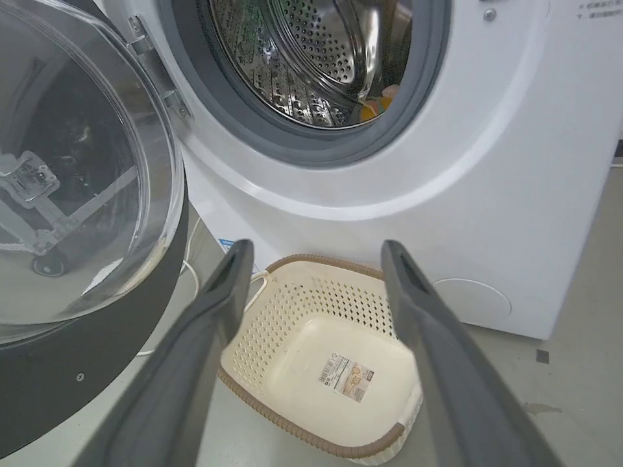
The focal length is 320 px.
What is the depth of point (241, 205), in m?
0.56
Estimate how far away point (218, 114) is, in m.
0.45
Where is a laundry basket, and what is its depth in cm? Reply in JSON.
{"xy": [311, 305], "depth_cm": 61.4}
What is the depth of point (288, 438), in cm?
48.6
